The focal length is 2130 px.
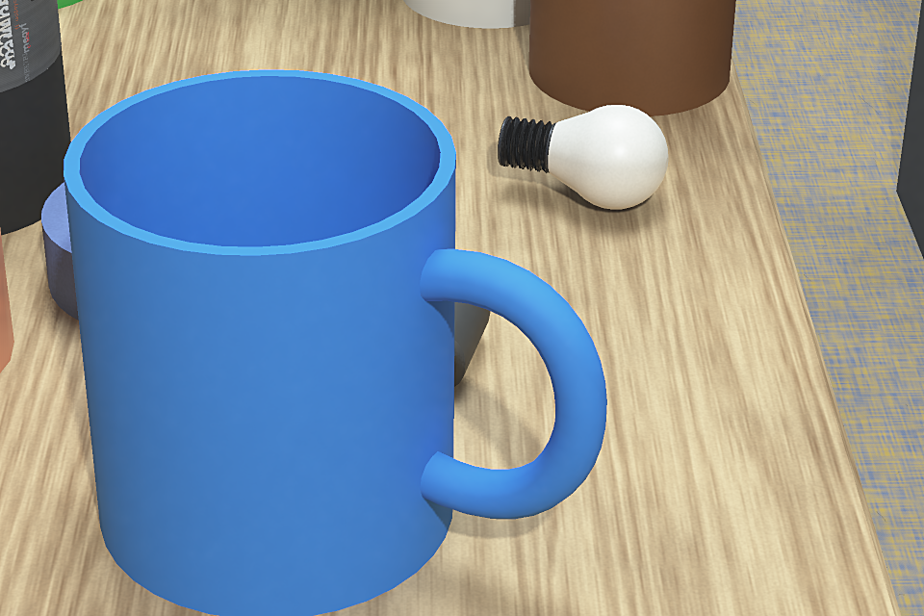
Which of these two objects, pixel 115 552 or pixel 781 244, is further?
pixel 781 244

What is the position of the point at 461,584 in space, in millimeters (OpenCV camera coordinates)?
(0, 56, 435)

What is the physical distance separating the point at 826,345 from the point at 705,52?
1114 mm

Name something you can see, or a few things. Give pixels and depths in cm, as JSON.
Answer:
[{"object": "bulb", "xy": [592, 153], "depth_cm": 55.0}]

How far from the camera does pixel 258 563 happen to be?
41.8cm

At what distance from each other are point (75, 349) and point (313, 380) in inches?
5.03

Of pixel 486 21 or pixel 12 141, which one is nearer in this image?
pixel 12 141

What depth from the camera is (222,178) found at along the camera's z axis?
45.2 cm

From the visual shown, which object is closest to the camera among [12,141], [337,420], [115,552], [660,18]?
[337,420]

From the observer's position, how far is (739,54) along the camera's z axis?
2.146 m

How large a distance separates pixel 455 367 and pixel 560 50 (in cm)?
15.5

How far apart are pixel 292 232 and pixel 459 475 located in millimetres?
71

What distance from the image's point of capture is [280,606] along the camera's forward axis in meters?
0.424

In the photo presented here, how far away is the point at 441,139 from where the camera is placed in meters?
0.419

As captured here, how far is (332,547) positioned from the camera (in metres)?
0.419

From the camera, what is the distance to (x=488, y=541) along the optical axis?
17.61 inches

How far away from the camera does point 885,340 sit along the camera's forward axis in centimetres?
170.3

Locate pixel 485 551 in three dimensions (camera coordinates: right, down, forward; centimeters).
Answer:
(0.5, 5.1, 44.4)
